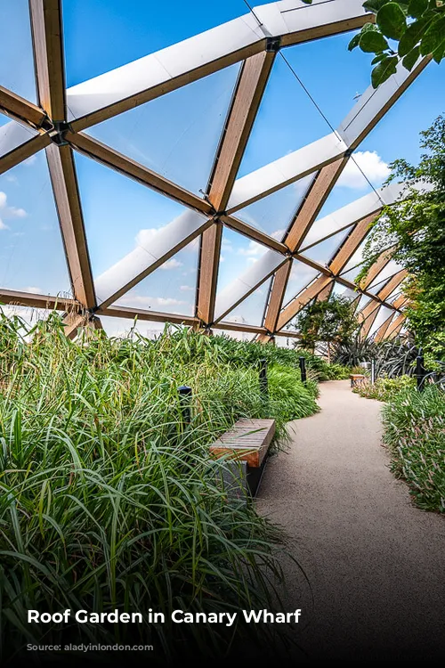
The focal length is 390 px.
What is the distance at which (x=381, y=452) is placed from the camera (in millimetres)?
4352

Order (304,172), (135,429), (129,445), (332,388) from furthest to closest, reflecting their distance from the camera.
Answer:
(332,388) → (304,172) → (135,429) → (129,445)

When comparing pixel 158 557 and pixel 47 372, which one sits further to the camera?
pixel 47 372

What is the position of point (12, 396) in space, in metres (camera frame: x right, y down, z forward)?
(-1.44, 0.43, 2.66)

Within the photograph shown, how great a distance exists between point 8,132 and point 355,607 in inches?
256

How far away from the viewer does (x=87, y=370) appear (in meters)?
2.66

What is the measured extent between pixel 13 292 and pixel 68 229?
148 centimetres

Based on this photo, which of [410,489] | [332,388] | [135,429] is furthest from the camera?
[332,388]

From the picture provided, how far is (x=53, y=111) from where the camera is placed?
513cm

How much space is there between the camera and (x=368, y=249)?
7543mm

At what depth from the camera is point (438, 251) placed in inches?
219

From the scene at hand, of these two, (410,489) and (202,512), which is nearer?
(202,512)

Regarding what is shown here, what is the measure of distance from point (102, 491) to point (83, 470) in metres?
0.15

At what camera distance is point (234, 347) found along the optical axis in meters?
7.71

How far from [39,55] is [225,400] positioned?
4.74m

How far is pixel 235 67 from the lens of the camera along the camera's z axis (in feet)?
22.1

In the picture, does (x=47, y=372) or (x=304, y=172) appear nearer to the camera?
(x=47, y=372)

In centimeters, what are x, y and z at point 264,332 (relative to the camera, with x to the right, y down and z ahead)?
(160, -5, 1474)

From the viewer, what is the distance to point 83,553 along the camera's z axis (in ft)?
4.81

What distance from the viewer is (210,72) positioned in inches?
234

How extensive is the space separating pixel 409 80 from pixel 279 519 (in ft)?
27.9

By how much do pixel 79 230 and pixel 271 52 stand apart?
4235 millimetres

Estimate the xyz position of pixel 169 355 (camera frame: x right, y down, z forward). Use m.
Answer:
(-0.59, 0.24, 4.34)
